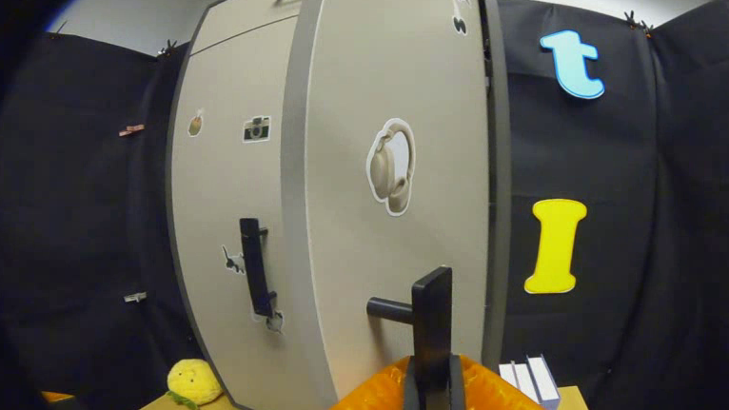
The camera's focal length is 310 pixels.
Prompt: So how far away from us is point <235, 367> in this picture?
Response: 45.4cm

Prompt: How far does point <556, 29> lie from the point of view of this shot?
Response: 57.0cm

Prompt: So how far away from us is point <671, 186> in this picture?
Response: 48.5cm

